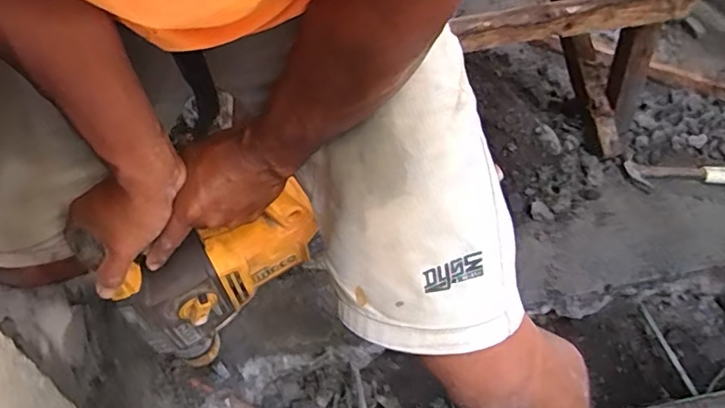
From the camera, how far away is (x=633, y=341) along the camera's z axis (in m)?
1.02

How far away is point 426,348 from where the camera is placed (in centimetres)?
40.8

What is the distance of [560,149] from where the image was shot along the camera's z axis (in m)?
1.12

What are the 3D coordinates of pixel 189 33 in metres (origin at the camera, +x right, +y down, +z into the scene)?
(-0.114, -0.112, 0.345)

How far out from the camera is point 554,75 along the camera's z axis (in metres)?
1.14

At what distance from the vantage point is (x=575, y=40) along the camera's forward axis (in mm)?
1150

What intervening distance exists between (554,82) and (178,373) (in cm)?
90.9

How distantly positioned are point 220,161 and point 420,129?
0.622ft

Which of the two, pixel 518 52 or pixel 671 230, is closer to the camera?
pixel 671 230

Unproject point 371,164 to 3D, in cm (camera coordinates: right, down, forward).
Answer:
(0.6, -3.0, 39.8)

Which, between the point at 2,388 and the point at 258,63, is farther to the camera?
the point at 258,63

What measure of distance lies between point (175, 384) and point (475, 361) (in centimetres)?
60.8

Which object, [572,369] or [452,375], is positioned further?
[572,369]

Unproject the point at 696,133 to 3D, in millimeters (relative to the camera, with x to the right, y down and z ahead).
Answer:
(676, -146, 1129)

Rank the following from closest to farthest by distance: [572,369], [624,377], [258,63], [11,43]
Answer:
[11,43]
[258,63]
[572,369]
[624,377]

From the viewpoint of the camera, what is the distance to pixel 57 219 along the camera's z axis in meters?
0.54

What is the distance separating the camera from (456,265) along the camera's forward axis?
1.308 feet

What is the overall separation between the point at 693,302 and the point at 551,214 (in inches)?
11.41

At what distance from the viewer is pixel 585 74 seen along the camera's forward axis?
3.722ft

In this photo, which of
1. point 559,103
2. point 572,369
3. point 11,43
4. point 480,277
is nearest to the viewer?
point 11,43

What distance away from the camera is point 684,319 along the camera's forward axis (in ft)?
3.44

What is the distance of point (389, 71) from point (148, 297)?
37.8 centimetres

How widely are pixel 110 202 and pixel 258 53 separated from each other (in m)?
0.18
